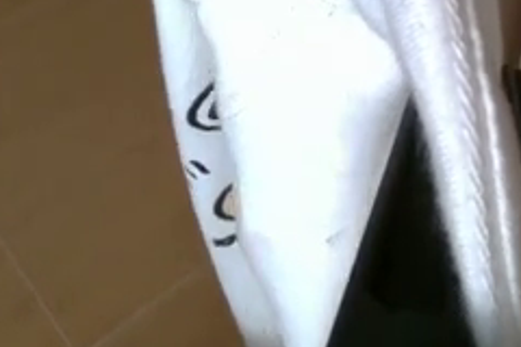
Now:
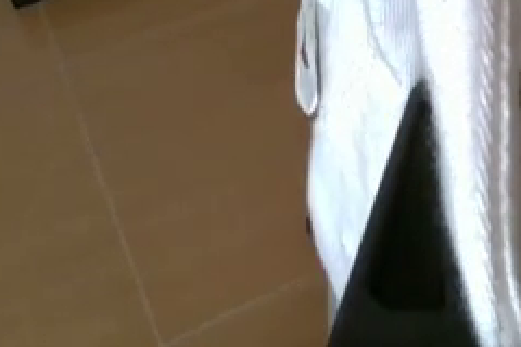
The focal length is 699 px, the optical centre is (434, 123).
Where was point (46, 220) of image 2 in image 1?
out of view
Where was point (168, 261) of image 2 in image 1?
[65, 269]
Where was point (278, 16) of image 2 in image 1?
out of view
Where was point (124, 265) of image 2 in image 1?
[18, 283]
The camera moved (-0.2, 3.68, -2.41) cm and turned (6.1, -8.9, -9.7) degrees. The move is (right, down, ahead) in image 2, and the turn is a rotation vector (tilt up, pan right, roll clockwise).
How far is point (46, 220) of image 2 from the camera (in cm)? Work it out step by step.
Same point in image 1: out of view, so can't triangulate
Depth ≈ 143.8 cm
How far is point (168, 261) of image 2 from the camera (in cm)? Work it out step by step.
Same point in image 1: (65, 269)
Lens distortion: small
Without the rotation = (65, 269) rotated by (-6.1, 8.9, 9.7) degrees = (163, 282)
Shift in y = 282 − 261 = 21 px
Pixels from centre = 282 − 123 = 159 px
Depth = (focal length × move down − pixels from centre × move ahead) / shift = (699 × 3.68 − 159 × (-2.41)) / 21 = (2572.32 − (-383.19)) / 21 = 2955.51 / 21 = 140.7 cm
